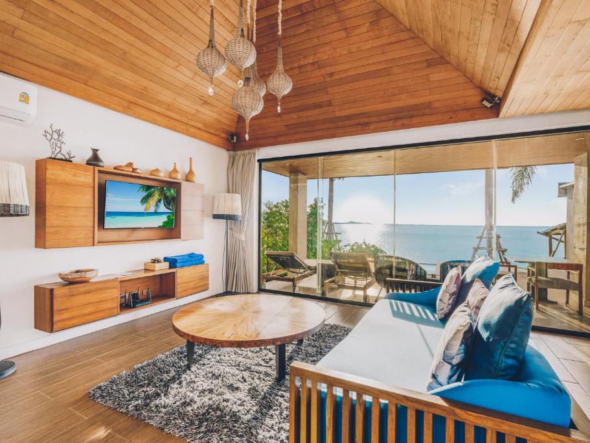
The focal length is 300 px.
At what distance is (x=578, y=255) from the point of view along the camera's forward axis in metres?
3.41

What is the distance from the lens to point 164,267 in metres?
3.84

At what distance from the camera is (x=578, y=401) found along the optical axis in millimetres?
2127

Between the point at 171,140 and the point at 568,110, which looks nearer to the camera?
the point at 568,110

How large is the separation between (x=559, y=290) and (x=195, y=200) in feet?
15.7

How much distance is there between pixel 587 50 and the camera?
215cm

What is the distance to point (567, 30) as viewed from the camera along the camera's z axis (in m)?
1.93

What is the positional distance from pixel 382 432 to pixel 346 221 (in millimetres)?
3518

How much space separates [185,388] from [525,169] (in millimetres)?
4222

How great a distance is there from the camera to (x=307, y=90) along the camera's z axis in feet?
13.8

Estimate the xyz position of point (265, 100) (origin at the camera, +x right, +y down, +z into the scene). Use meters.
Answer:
(-0.45, -1.83, 4.52)

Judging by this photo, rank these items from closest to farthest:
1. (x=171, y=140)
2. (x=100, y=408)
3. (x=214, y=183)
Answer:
(x=100, y=408) → (x=171, y=140) → (x=214, y=183)

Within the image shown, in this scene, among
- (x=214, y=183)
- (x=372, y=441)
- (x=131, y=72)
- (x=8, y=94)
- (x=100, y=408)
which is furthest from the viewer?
(x=214, y=183)

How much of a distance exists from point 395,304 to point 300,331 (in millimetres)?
1199

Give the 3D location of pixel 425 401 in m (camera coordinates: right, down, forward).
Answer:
(0.48, 0.66, 1.11)

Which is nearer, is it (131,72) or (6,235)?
(6,235)

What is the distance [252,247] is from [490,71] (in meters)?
3.99

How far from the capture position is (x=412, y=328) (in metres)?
2.29

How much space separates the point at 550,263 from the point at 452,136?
1.89 meters

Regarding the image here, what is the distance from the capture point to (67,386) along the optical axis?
2.21 metres

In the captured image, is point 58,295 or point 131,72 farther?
point 131,72

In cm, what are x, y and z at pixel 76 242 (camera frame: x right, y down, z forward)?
(-217, 20, 295)

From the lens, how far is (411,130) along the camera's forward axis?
4132 millimetres
